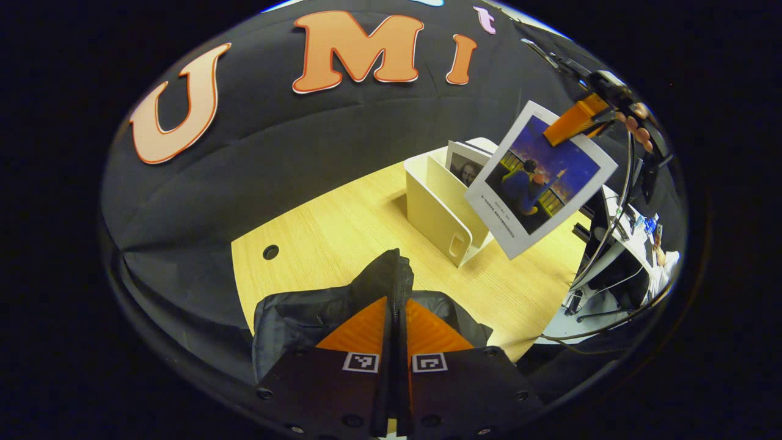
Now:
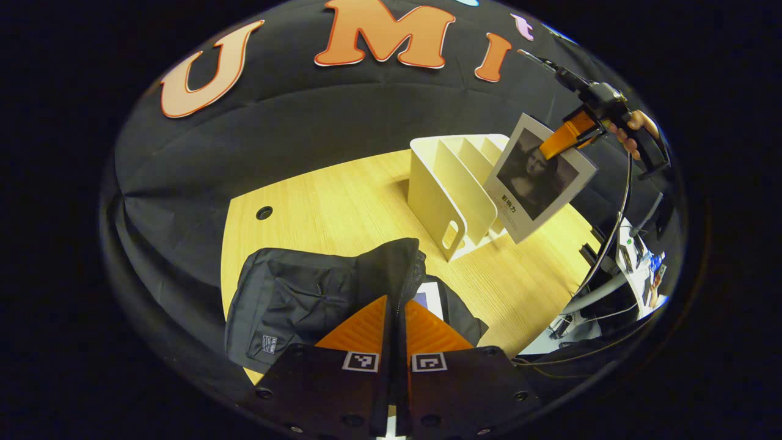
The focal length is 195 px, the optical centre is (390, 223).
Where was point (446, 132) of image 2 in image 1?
[429, 144]
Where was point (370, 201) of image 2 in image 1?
[373, 224]
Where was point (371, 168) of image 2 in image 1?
[365, 191]
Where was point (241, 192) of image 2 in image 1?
[239, 233]
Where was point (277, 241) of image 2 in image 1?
[293, 278]
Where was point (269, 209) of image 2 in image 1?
[274, 247]
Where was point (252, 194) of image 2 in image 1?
[252, 234]
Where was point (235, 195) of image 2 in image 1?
[234, 238]
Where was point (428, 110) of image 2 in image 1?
[408, 125]
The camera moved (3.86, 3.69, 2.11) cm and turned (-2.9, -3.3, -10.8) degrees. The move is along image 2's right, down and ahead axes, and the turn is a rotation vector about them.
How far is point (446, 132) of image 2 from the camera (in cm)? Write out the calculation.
In image 1: (429, 144)
Lens distortion: too large to triangulate
Depth by eye ≈ 64.9 cm
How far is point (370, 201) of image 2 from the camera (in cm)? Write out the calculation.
In image 1: (373, 224)
Lens distortion: small
With the camera's turn undone = (373, 224) rotated by (2.9, 3.3, 10.8) degrees = (385, 212)
Parallax in x = 385 - 370 = 15 px
Pixels from centre = 385 - 390 = -5 px
Depth = (focal length * move right - pixels from centre * move ahead) / parallax = (195 * 3.86 - (-5) * 2.11) / 15 = (752.7 - (-10.55)) / 15 = 763.25 / 15 = 50.9 cm
